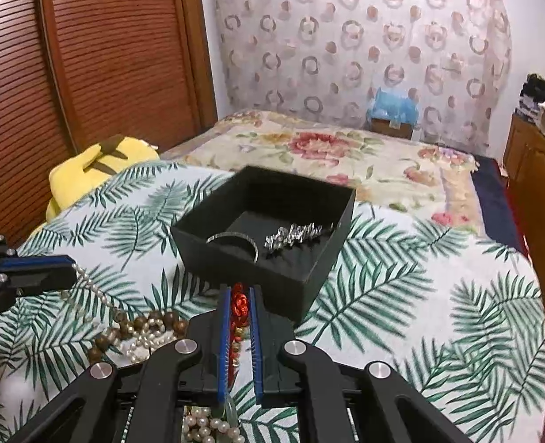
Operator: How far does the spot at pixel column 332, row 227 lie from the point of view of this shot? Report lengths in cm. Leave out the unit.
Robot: 28.0
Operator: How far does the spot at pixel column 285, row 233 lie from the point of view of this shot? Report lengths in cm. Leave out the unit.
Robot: 28.7
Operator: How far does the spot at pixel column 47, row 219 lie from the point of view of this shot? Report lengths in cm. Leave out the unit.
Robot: 55.0
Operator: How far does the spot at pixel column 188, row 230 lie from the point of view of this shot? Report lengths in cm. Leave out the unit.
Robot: 24.5
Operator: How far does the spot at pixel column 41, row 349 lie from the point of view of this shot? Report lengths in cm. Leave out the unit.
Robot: 17.1
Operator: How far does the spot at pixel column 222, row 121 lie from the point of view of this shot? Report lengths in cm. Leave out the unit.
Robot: 139.5
